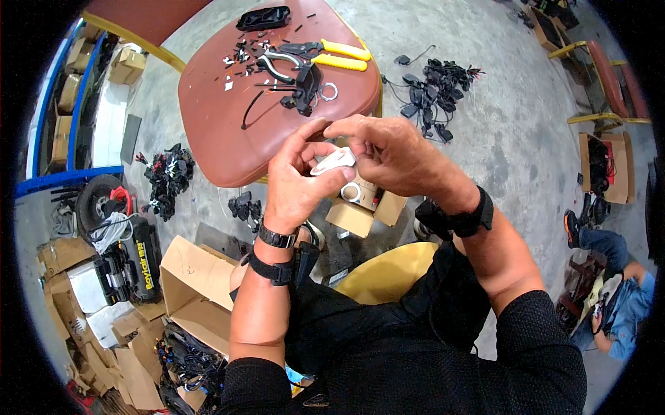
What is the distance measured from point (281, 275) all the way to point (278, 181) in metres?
0.13

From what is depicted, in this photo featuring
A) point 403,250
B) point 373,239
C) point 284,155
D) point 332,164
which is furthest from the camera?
point 373,239

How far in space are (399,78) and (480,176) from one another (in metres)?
0.50

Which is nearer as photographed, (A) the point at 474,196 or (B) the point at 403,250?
(A) the point at 474,196

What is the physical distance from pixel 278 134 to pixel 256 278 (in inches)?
8.68

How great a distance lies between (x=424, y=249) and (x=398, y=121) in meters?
0.41

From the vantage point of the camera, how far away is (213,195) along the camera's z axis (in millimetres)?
850

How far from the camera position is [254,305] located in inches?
10.40

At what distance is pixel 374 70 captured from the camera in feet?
0.94

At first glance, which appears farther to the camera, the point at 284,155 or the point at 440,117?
the point at 440,117

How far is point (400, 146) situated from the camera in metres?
0.20

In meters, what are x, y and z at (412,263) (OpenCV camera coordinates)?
(0.192, 0.134, 0.511)

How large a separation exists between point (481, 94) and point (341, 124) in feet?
2.74

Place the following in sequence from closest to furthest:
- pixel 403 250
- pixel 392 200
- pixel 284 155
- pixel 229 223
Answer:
pixel 284 155
pixel 403 250
pixel 392 200
pixel 229 223

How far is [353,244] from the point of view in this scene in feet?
2.64

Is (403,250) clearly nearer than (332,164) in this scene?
No

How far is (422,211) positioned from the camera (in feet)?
0.93

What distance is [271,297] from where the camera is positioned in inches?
10.63

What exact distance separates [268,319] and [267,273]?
7.4 centimetres

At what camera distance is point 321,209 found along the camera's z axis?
30.96 inches

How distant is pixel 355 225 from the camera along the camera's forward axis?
66.2 cm

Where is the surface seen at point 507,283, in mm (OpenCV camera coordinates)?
(238, 101, 213)

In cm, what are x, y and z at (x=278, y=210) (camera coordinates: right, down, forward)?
(-6.8, -0.1, 24.0)
